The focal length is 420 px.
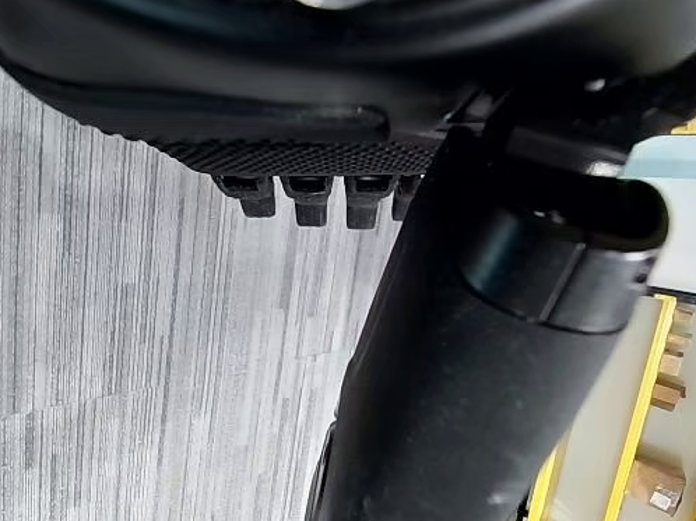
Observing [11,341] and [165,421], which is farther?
[165,421]

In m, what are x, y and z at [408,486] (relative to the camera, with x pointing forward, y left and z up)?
(0.069, -0.010, -0.037)

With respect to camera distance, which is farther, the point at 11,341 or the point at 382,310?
the point at 11,341

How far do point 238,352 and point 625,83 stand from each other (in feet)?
2.876

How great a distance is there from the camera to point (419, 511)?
0.232 feet

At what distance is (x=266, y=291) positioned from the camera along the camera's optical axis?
0.889 m

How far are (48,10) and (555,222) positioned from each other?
64 millimetres

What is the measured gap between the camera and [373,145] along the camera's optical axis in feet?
0.272

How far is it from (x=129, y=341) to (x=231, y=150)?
2.329 ft

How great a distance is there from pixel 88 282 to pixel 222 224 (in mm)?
238

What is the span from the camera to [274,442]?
999 mm

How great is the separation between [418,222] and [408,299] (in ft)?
0.038

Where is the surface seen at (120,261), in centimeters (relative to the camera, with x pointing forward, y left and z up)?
(65.7, 35.4, -0.3)

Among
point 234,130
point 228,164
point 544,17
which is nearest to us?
point 544,17

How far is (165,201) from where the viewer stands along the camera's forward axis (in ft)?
2.259

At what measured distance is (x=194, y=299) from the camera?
76.6 centimetres

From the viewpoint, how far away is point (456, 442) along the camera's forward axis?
0.065m

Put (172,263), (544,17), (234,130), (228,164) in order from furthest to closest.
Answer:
(172,263)
(228,164)
(234,130)
(544,17)

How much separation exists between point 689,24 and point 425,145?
0.133 ft

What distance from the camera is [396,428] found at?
66 millimetres

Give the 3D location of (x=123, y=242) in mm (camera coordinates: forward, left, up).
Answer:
(653, 348, 28)

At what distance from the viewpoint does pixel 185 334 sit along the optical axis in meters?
0.766
